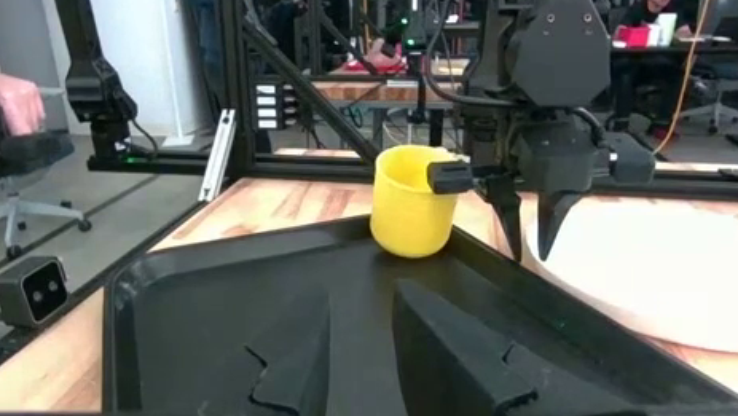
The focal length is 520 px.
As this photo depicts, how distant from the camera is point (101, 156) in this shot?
33.23 inches

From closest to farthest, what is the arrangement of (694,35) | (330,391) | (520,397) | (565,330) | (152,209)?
(520,397) → (330,391) → (565,330) → (152,209) → (694,35)

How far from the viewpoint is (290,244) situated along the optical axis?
1.779 ft

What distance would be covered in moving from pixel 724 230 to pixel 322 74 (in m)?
1.504

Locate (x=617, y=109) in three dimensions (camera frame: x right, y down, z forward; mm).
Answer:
(1723, -687, 3775)

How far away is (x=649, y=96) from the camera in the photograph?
374.1 centimetres

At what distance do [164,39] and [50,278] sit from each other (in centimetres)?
383.6

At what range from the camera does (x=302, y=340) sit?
2.96 inches

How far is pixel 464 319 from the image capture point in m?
0.087

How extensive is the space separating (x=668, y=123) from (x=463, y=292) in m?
3.924

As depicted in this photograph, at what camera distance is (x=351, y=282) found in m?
0.484

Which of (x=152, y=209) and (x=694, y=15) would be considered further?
(x=694, y=15)

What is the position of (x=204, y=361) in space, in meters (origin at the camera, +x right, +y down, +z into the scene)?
(-0.121, 0.113, 0.370)

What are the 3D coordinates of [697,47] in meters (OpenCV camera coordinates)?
(2.127, -1.046, 3.566)

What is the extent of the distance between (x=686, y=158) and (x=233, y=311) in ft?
11.738

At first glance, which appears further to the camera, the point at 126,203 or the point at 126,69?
the point at 126,69

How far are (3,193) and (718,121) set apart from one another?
461.3 cm

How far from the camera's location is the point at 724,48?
359.4cm

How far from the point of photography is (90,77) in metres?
0.741

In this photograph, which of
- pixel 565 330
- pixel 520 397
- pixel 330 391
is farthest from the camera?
pixel 565 330

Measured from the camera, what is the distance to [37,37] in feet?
12.474

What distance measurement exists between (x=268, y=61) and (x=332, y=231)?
1.051 feet
